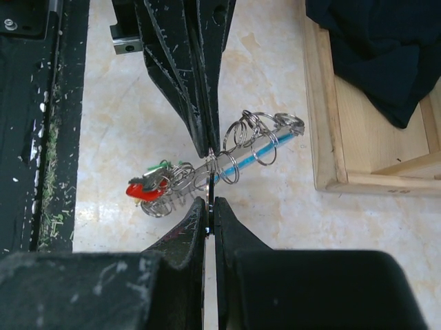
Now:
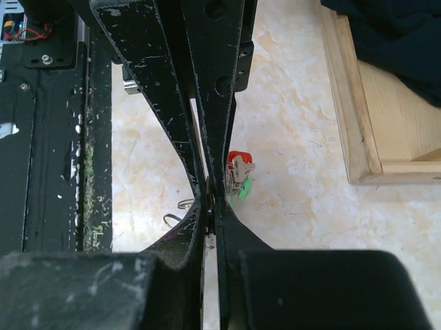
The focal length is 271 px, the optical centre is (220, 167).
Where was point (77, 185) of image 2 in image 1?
[37, 168]
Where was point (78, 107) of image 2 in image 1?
[44, 83]
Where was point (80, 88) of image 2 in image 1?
[49, 62]
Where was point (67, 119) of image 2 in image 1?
[31, 95]
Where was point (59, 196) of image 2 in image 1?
[15, 180]
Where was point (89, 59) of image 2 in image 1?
[60, 32]
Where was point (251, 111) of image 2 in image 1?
[229, 110]
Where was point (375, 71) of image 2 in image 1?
[347, 86]
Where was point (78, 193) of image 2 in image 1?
[37, 178]
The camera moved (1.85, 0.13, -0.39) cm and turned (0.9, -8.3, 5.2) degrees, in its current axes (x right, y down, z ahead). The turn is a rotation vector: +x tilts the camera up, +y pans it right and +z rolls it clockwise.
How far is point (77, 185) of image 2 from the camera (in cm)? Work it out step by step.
Same point in image 1: (37, 168)
Lens distortion: small
Without the rotation = (37, 168) rotated by (-0.9, 8.3, -5.2) degrees = (90, 186)
Parallax in x = 90 − 77 = 13 px
Pixels from centre = 90 − 220 = -130 px
Depth = (focal length × move right − pixels from centre × move ahead) / parallax = (271 × 1.85 − (-130) × (-0.39)) / 13 = (501.35 − 50.7) / 13 = 450.65 / 13 = 34.7 cm
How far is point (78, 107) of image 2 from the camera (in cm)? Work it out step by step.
Same point in image 1: (44, 83)
Lens distortion: small
Without the rotation = (44, 83) rotated by (-0.9, 8.3, -5.2) degrees = (90, 107)
Parallax in x = 90 − 78 = 12 px
Pixels from centre = 90 − 220 = -130 px
Depth = (focal length × move right − pixels from centre × move ahead) / parallax = (271 × 1.85 − (-130) × (-0.39)) / 12 = (501.35 − 50.7) / 12 = 450.65 / 12 = 37.6 cm
